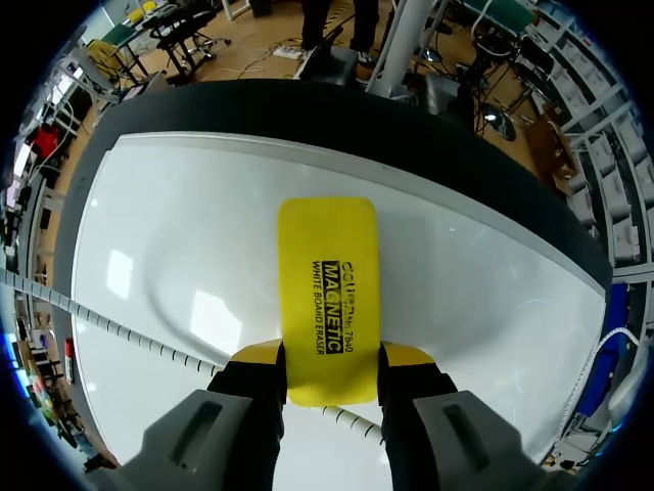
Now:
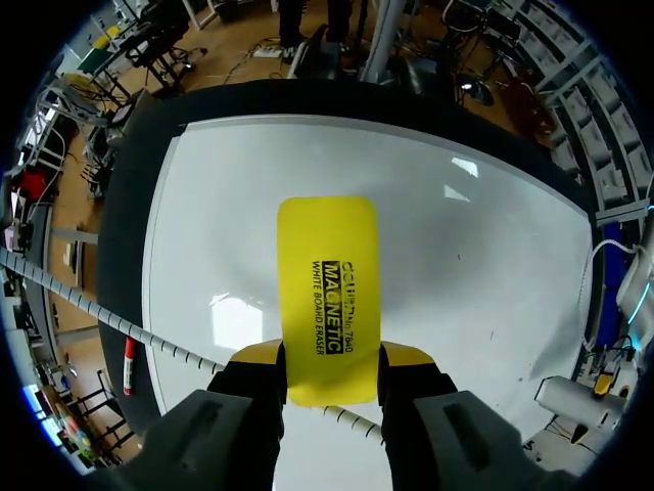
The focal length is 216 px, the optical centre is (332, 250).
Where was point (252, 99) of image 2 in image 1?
[174, 110]
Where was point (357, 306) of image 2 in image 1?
moved
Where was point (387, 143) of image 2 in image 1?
[307, 184]
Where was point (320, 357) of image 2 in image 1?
moved
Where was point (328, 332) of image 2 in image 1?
moved
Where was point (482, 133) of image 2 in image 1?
[497, 175]
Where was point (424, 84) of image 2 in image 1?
[442, 106]
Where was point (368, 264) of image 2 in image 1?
moved
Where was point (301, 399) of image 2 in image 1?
on the gripper
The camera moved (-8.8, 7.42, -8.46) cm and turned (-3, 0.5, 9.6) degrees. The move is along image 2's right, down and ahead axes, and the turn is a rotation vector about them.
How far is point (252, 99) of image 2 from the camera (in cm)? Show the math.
Same point in image 1: (174, 110)
Lens distortion: too large to triangulate
Estimated depth ≈ 22.3 cm
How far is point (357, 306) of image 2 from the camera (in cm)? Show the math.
Same point in image 1: it moved, so can't triangulate
Estimated depth ≈ 9.1 cm
